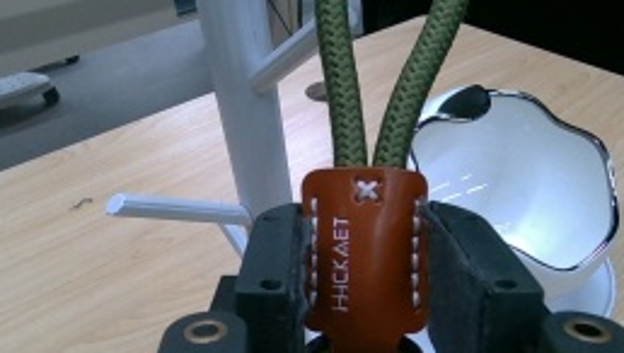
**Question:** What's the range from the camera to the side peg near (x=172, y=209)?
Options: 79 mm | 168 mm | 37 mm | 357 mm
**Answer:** 168 mm

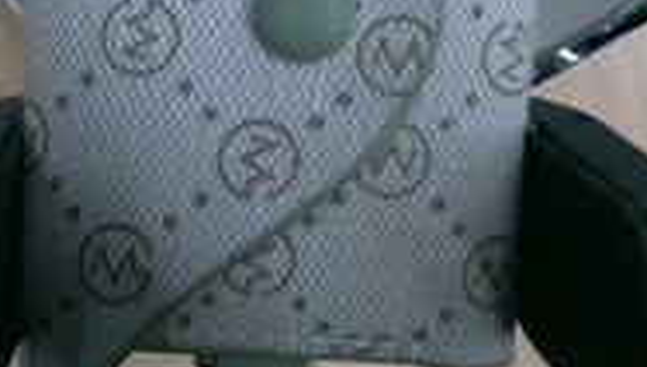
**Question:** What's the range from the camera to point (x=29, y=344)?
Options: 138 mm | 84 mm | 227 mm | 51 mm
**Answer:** 84 mm

